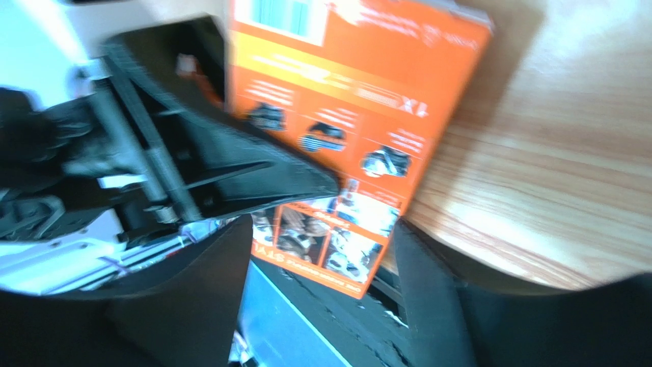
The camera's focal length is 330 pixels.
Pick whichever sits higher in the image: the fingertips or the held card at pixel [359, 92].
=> the held card at pixel [359, 92]
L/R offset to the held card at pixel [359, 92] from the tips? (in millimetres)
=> right: 17
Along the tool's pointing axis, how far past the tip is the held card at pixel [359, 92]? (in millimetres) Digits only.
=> 35
